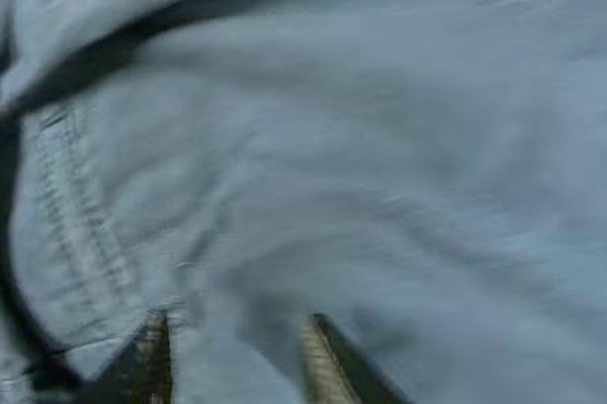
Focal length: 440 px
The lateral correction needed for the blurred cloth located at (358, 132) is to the right.
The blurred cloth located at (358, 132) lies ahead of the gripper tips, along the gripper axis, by 2 in.
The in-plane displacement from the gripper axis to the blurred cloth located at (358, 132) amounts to 1 in right and 1 in up.
